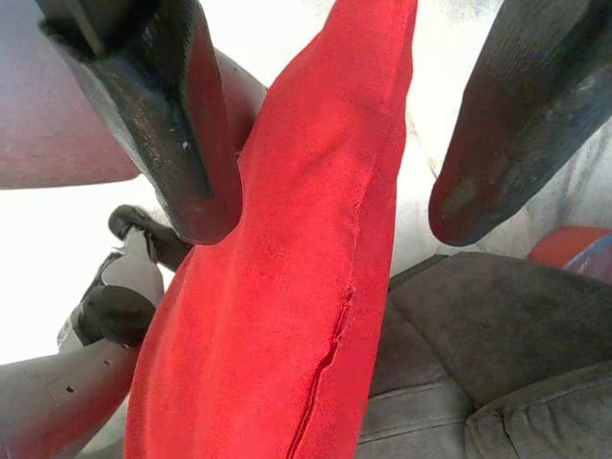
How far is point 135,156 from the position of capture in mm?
61

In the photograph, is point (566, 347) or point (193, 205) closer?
point (193, 205)

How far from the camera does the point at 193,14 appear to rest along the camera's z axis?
0.057 metres

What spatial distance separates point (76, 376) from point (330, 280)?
31.1 centimetres

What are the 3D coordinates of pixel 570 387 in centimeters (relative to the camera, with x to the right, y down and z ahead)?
(21.5, 12.6, 30.7)

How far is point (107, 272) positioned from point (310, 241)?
413 millimetres

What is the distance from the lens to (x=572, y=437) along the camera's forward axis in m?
0.282

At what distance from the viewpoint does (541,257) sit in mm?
788

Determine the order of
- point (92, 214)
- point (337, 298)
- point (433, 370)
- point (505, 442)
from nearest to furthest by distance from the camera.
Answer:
1. point (337, 298)
2. point (505, 442)
3. point (433, 370)
4. point (92, 214)

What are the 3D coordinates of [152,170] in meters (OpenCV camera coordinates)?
(-0.027, -0.011, 0.064)

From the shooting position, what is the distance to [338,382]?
10.0 cm

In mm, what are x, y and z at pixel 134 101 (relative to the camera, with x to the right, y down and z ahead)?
(-25, -19, 53)

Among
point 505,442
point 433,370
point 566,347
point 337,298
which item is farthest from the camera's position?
point 433,370

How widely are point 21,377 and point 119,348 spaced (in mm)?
88

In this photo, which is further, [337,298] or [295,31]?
[295,31]

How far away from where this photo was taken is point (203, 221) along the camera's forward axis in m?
0.083

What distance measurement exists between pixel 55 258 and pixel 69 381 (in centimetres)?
42.6

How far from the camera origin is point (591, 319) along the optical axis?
0.396 metres

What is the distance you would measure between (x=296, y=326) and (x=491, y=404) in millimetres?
325

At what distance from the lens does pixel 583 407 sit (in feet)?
0.947

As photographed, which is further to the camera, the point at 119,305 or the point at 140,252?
the point at 140,252

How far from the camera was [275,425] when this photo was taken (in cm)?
9.9

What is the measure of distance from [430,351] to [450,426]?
0.097 metres
